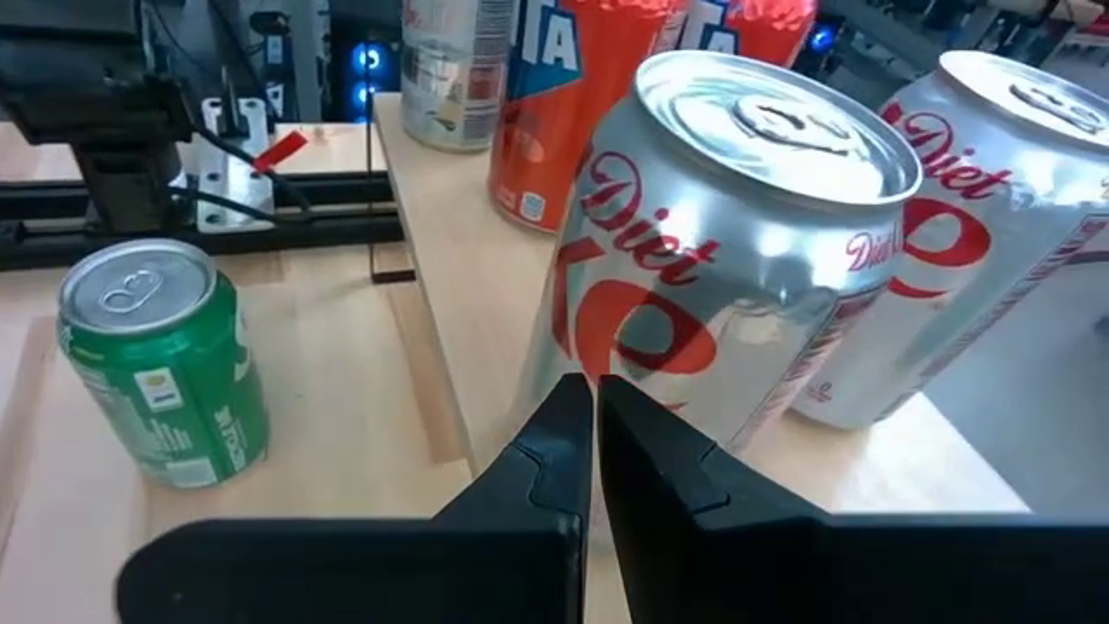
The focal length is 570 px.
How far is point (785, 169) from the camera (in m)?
0.093
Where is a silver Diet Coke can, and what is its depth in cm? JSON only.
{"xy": [745, 260], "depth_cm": 9.5}
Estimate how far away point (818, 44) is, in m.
3.085
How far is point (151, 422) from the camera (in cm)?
24.0
